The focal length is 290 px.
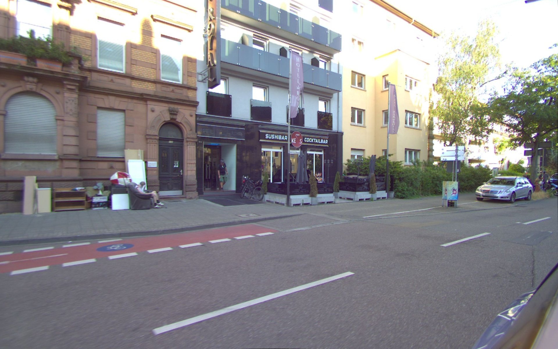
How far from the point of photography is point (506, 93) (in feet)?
67.7

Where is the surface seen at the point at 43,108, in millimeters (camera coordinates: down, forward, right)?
(-2216, 10697, -8582)

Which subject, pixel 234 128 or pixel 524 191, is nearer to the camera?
pixel 234 128

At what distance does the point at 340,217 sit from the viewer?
1057cm

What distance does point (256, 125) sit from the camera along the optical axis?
55.9 feet

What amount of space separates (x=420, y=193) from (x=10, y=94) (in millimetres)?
21796

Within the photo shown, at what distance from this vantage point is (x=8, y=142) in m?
10.1

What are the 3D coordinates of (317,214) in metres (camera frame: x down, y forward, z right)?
(1.57, 10.98, 1.61)

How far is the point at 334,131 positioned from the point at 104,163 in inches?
520

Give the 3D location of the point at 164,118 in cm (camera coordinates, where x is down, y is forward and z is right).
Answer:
(-243, 1396, -534)

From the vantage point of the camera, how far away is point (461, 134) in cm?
2816

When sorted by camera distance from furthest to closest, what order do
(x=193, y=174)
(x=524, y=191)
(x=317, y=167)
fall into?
(x=317, y=167) > (x=524, y=191) > (x=193, y=174)

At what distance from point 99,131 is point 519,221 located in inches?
640

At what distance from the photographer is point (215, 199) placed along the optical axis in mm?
14343

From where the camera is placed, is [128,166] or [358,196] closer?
[128,166]

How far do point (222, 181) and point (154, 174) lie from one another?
150 inches

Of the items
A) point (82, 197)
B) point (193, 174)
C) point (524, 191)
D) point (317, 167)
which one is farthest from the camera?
point (317, 167)

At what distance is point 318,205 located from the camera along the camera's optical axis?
13416mm

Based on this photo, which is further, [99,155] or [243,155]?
[243,155]

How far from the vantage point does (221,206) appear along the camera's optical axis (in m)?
12.1

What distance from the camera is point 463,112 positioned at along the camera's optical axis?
22643 millimetres

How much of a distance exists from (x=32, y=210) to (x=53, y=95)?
405cm

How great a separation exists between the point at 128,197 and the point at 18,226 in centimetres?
352
